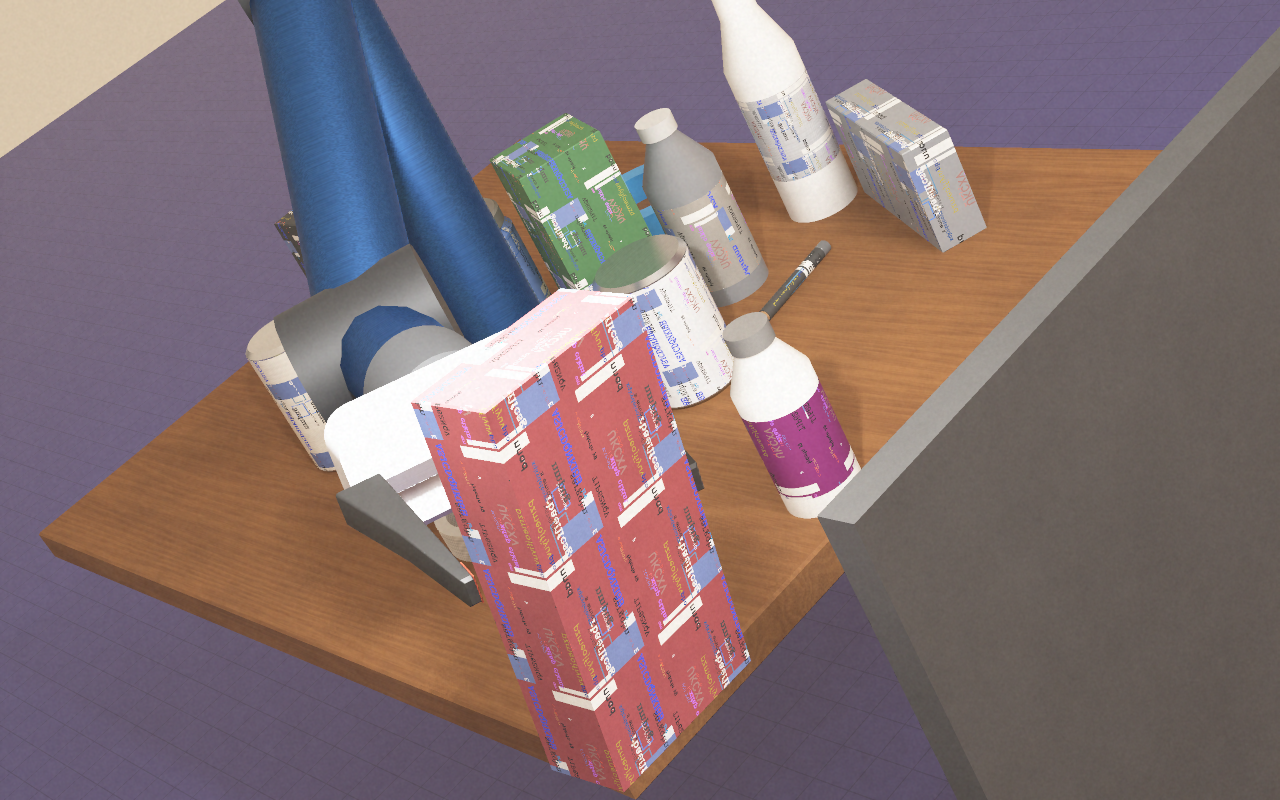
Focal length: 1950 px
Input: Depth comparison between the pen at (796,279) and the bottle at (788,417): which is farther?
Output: the pen
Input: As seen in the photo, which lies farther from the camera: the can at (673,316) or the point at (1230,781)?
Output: the can at (673,316)
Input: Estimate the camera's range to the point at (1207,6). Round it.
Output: 3.0 m
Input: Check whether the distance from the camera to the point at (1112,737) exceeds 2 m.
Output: no
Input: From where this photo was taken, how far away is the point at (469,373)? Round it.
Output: 0.7 m
